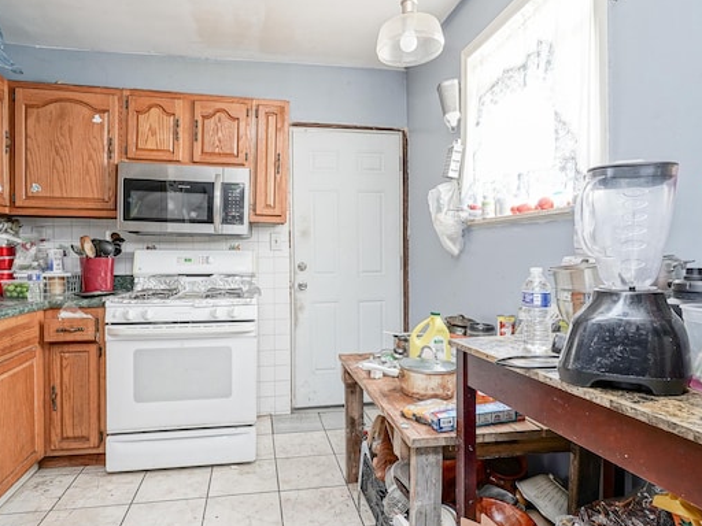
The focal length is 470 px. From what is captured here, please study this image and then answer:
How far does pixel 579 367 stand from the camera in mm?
747

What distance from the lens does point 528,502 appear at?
5.14ft

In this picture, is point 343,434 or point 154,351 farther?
point 343,434

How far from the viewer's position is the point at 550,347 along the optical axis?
1.03 m

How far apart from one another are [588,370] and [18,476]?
2.69 m

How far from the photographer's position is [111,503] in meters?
2.25

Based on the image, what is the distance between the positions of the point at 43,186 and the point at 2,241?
40 centimetres

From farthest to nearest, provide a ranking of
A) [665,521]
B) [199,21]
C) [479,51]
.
[199,21]
[479,51]
[665,521]

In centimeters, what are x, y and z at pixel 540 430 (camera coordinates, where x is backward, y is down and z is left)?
(-132, 48, -54)

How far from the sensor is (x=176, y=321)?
8.55ft

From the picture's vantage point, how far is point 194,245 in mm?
3341

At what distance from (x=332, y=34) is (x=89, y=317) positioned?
7.38 feet

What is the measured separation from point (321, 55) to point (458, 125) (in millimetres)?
1288

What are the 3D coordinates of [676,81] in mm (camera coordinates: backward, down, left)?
(-1253, -493, -885)

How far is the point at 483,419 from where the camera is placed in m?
1.34

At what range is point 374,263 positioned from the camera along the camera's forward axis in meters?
3.60

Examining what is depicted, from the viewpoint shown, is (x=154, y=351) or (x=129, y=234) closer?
(x=154, y=351)

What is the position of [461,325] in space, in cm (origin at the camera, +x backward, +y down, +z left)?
(-222, 30, -53)

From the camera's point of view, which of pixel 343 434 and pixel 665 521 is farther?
pixel 343 434

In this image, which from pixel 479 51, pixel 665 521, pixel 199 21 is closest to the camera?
pixel 665 521

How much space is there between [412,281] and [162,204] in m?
1.79

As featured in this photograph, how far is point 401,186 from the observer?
142 inches

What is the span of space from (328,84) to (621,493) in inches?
123
